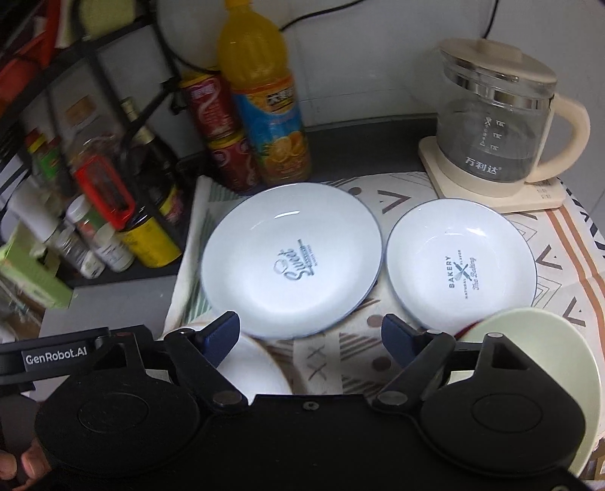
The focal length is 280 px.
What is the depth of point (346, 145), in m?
0.407
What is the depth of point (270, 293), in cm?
30.6
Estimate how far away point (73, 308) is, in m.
0.356
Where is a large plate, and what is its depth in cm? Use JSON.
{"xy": [293, 260], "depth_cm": 32.5}
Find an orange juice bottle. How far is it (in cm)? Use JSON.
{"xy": [253, 55], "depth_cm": 24.5}
